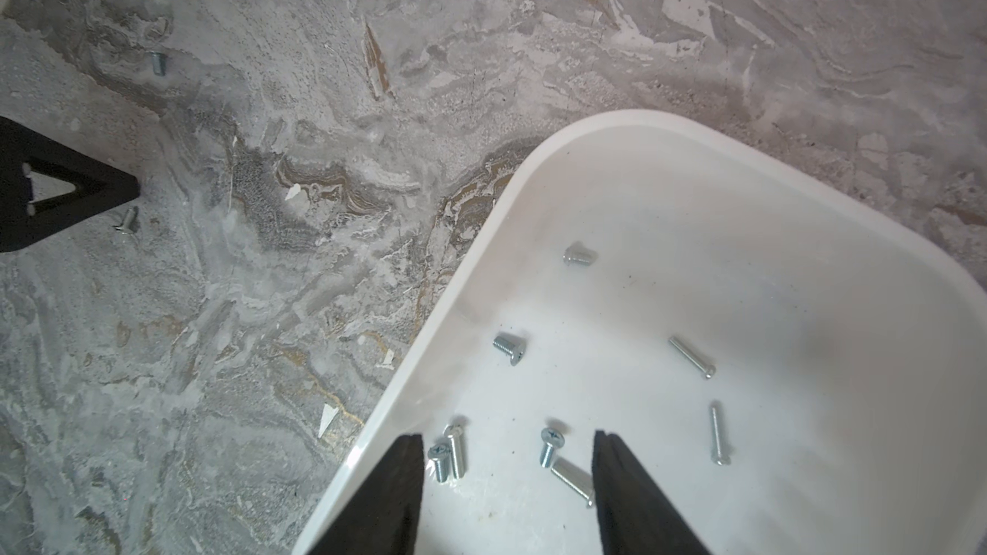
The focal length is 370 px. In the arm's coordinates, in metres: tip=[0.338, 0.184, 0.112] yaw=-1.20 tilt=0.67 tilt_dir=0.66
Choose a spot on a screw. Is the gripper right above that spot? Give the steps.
Screw: pixel (552, 438)
Spot straight below the gripper: (555, 381)
Offset right in the image ~ -0.001 m
Offset up in the image ~ -0.025 m
Image right, in the arm's axes = (cos(yaw), sin(yaw)) = (cos(-1.20), sin(-1.20)) = (0.362, -0.932)
Image up, in the arm's axes = (-sin(yaw), cos(yaw)) = (0.932, 0.362)
Move = offset right * image right + offset up * image up = -0.001 * (0.362, -0.932) + (-0.025) * (0.932, 0.362) = (-0.024, -0.008) m
Goal = tip + move = (0.338, 0.184) + (-0.024, -0.008) = (0.314, 0.176) m
Length of the move = sqrt((-0.024)**2 + (-0.008)**2) = 0.025 m
Lined up (within 0.02 m)? 0.025 >= 0.02, so no
